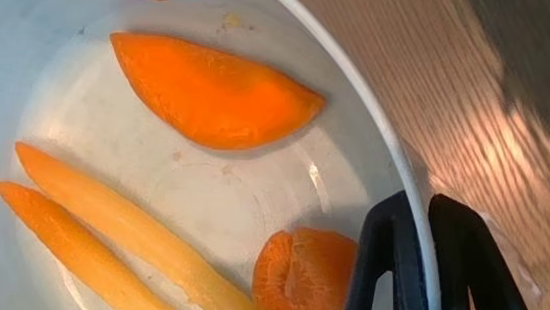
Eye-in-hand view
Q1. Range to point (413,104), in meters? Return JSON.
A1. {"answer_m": 0.541}

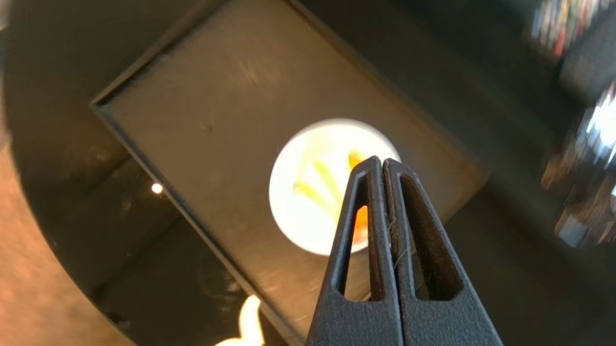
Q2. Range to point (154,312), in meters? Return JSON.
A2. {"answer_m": 0.429}

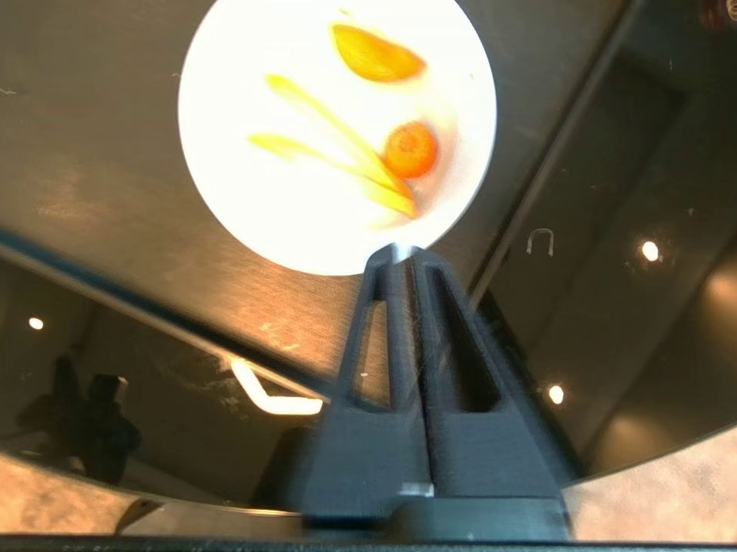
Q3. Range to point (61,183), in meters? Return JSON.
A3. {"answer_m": 0.245}

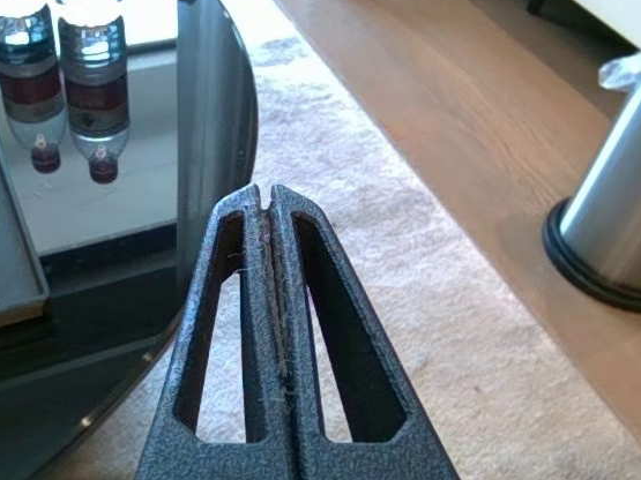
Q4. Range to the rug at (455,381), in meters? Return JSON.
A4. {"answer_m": 1.002}

